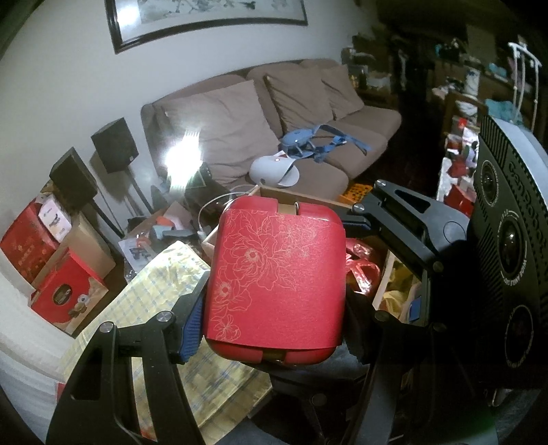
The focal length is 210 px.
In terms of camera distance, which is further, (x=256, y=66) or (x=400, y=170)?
(x=400, y=170)

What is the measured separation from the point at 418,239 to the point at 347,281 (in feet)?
0.96

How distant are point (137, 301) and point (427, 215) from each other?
0.55 metres

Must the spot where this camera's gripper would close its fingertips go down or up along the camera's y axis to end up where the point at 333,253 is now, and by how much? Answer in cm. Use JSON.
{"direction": "up", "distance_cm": 2.0}

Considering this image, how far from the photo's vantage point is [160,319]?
7.0 centimetres

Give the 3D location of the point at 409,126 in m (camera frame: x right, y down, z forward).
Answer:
(1.784, -1.217, 2.115)

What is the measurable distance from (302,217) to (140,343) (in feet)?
0.28

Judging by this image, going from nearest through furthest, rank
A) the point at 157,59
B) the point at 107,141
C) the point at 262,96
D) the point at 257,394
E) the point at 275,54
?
1. the point at 257,394
2. the point at 107,141
3. the point at 157,59
4. the point at 262,96
5. the point at 275,54

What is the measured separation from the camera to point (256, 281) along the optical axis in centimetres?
7.7

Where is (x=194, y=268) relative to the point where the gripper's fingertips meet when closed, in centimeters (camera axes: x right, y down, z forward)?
(-17.7, 7.7, 31.6)

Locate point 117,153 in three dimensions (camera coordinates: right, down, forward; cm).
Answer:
(-72.1, -31.0, 75.0)

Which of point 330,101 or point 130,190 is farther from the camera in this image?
point 330,101

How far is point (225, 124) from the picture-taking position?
95.9 centimetres

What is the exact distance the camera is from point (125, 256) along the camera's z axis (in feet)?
2.22

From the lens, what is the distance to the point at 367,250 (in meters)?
0.46

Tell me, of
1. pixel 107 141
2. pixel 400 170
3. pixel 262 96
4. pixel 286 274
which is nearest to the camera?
pixel 286 274

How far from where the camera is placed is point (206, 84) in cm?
97.0

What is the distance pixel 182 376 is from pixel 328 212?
0.38 metres

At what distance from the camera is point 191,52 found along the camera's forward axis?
35.30 inches

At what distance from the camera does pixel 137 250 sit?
73.5 centimetres

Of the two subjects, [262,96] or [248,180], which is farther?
[262,96]

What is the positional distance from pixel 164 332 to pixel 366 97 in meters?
2.27

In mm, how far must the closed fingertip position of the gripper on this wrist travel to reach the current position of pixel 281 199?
446

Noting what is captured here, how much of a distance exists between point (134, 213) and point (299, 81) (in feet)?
4.56

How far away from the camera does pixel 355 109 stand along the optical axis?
5.166 feet

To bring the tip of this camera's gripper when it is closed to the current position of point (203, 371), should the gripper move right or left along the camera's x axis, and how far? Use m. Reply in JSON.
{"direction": "left", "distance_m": 0.119}

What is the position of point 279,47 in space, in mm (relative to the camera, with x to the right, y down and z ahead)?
(60, -1422, 1305)
